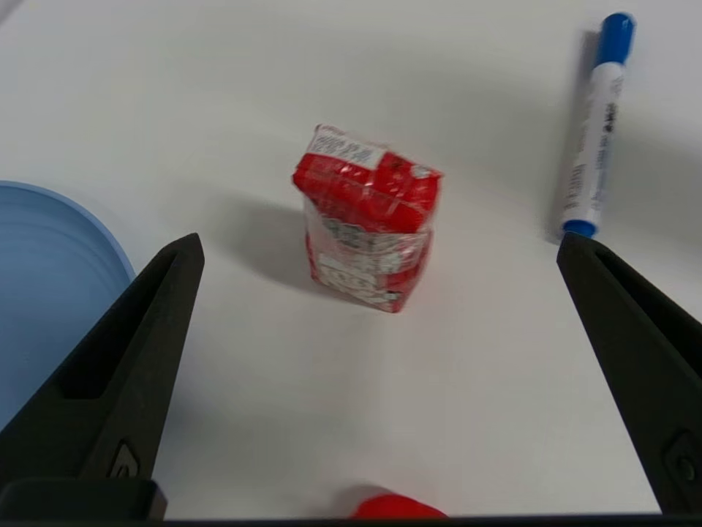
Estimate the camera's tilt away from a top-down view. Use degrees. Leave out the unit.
22
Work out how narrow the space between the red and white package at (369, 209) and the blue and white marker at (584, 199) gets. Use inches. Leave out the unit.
3
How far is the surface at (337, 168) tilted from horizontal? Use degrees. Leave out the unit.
3
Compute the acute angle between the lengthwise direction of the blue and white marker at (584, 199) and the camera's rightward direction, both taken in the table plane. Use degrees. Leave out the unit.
71
